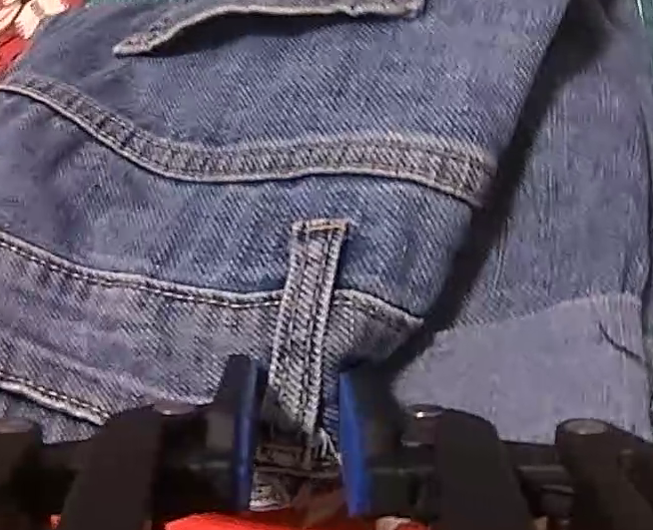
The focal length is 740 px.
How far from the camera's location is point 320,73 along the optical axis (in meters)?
0.205

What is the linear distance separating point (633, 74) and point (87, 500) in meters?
0.187

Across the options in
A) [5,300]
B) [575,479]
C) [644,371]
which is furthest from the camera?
[5,300]

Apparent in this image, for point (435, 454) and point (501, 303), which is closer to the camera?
point (435, 454)

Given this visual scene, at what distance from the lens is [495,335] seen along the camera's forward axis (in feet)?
0.548

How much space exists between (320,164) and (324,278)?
3.4 cm

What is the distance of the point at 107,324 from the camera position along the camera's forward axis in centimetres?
19.1

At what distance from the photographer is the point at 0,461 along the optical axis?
7.6 centimetres

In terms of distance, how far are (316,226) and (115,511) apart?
0.361ft

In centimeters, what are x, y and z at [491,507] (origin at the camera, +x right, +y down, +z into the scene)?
(1.7, 2.5, 7.3)

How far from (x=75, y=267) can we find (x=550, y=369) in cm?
12.9

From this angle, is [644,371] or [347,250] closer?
[644,371]

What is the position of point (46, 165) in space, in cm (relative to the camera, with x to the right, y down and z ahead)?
(-8.5, -2.9, 21.3)

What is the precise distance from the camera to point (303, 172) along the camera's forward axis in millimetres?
186

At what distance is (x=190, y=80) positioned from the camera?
0.229m

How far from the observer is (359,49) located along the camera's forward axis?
203mm

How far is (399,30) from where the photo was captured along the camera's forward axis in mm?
201

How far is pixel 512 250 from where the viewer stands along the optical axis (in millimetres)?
179

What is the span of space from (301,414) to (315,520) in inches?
2.06

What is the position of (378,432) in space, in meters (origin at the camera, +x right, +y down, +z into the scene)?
(0.007, 0.022, 0.097)

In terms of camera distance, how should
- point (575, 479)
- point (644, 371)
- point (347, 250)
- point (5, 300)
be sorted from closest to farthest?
1. point (575, 479)
2. point (644, 371)
3. point (347, 250)
4. point (5, 300)

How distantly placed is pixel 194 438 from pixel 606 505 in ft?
0.179
